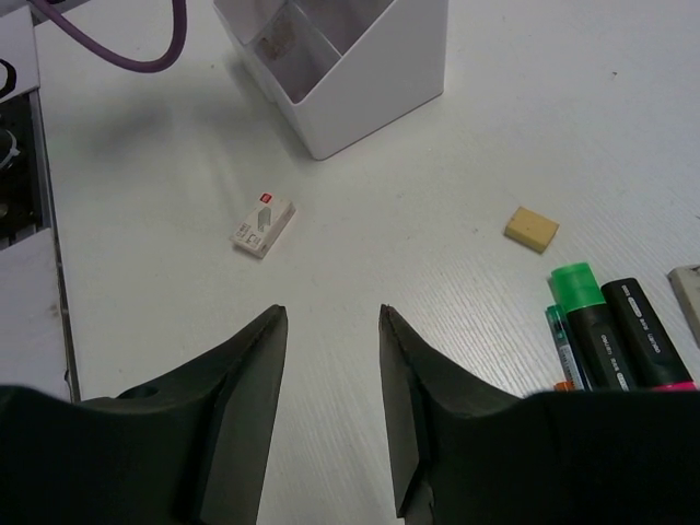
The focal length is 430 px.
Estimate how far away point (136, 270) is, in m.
0.382
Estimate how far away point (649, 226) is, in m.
0.315
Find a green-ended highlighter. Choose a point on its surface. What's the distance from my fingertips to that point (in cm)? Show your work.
Where the fingertips would meet: at (332, 316), depth ≈ 14.9 cm
Green-ended highlighter: at (580, 298), depth ≈ 28.7 cm
Ahead = object depth − fingertip depth = 28.7 − 14.9 = 13.8 cm
Right of the fingertips ≈ 16.1 cm
Down from the fingertips ≈ 0.3 cm
Distance = √(ahead² + right² + down²) = √(13.8² + 16.1² + 0.3²) = 21.2 cm
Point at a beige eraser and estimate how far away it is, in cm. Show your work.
Position in the image: (533, 230)
Edges: (511, 219), (551, 239)
Span in the image = √((551 − 511)² + (239 − 219)²) = 45 px
Actual span ≈ 3.2 cm
Depth = focal length × actual span ÷ span in the image = 430 × 3.2 ÷ 45 = 30.6 cm
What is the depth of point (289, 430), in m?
0.300
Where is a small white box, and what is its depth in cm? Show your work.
Position in the image: (260, 229)
Edges: (245, 250), (281, 199)
Span in the image = √((281 − 245)² + (250 − 199)²) = 62 px
Actual span ≈ 5.4 cm
Depth = focal length × actual span ÷ span in the image = 430 × 5.4 ÷ 62 = 37.5 cm
